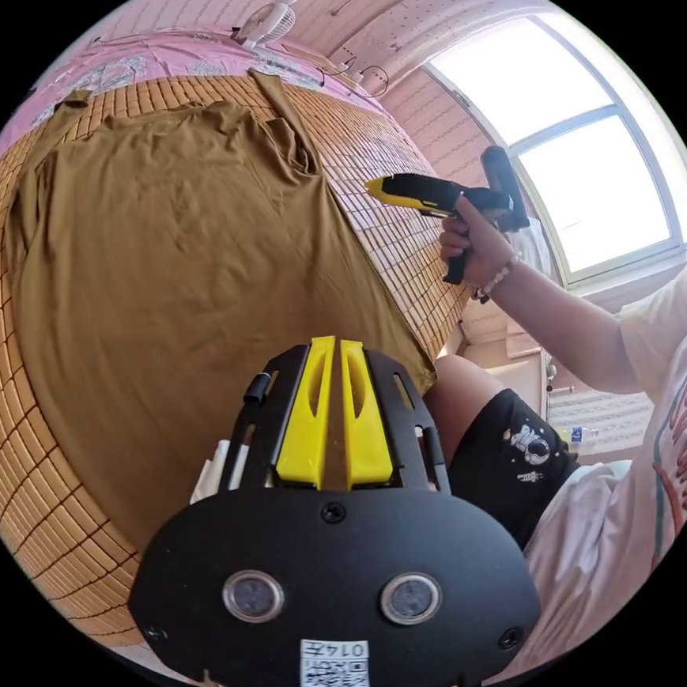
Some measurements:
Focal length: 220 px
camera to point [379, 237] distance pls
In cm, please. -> Around 37.8 cm
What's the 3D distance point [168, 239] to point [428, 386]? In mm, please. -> Around 424 mm
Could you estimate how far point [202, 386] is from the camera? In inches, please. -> Around 6.8 in
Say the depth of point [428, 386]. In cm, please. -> Around 36.9 cm
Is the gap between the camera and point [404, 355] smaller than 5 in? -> No
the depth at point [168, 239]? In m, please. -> Around 0.171 m
